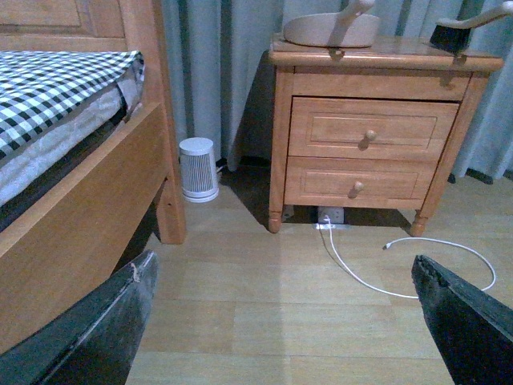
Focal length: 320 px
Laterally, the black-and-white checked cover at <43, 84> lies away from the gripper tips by 0.277 m to the left.
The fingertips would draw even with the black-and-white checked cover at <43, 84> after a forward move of 0.341 m.
